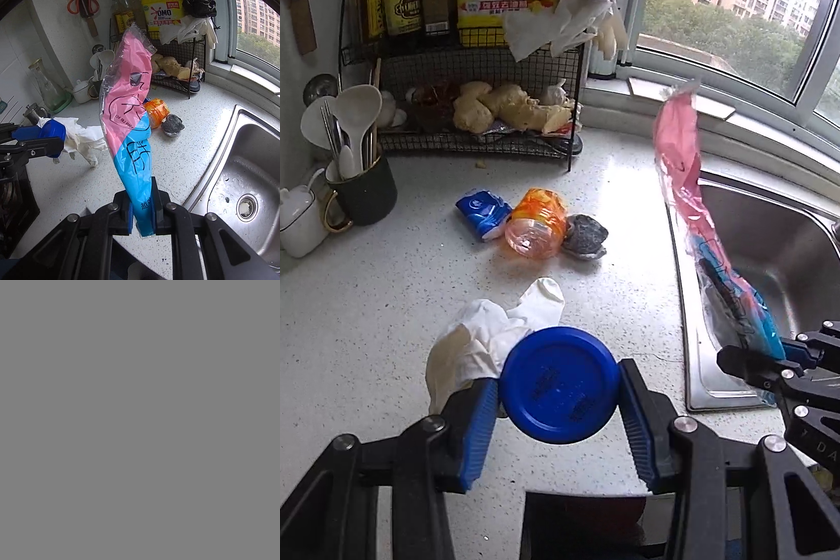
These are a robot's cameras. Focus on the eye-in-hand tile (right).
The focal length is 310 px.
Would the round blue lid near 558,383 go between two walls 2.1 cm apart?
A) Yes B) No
B)
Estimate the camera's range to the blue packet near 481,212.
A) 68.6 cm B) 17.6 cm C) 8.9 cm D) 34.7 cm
D)
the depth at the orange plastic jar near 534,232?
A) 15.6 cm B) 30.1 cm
B)
